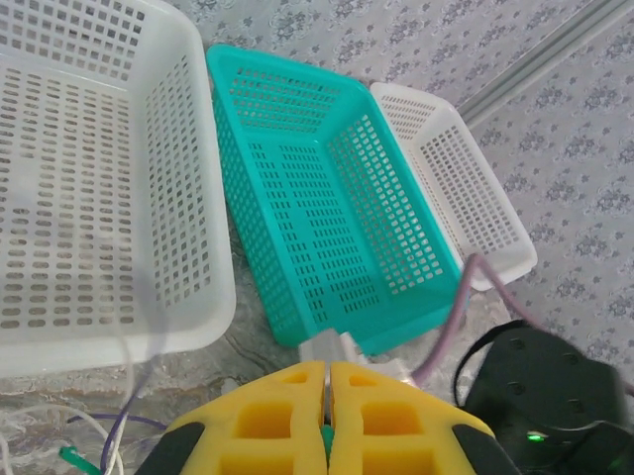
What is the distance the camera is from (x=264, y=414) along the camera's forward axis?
0.072 m

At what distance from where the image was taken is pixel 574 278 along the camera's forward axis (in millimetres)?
713

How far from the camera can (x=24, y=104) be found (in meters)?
0.358

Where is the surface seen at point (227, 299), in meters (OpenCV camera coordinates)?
(-0.069, 0.045, 0.285)

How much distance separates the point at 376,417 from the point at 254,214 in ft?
1.086

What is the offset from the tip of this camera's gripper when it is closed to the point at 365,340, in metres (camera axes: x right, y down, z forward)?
(0.038, 0.058, 0.257)

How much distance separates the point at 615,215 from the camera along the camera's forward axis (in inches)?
26.26

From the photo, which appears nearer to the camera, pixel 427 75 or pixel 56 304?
pixel 56 304

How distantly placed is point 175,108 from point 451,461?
39.7 centimetres

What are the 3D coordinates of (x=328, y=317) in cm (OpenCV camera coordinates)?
(0.8, 9.5, 46.7)

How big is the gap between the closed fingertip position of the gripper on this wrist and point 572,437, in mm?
159

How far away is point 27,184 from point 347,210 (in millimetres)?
379

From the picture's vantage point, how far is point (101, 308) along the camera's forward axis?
32.3 centimetres

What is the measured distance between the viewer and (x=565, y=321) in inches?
28.50

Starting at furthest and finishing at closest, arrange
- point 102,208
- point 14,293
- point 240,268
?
point 240,268, point 102,208, point 14,293

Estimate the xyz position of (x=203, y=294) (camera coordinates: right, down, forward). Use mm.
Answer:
(-91, 43, 297)

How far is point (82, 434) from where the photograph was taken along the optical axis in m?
0.283

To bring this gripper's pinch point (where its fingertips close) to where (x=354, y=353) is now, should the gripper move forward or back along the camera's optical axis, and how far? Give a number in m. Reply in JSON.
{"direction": "forward", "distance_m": 0.123}

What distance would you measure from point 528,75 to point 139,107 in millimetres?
720

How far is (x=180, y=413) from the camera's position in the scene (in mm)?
329

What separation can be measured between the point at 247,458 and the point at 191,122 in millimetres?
347

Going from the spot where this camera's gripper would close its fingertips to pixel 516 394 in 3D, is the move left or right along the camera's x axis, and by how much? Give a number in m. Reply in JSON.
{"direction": "right", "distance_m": 0.094}

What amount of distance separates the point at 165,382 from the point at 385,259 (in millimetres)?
322

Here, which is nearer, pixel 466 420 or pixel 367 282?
pixel 466 420

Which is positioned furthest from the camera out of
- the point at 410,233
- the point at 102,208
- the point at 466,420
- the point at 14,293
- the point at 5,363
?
the point at 410,233

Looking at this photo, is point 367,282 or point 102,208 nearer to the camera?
point 102,208

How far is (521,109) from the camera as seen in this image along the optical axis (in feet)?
2.573
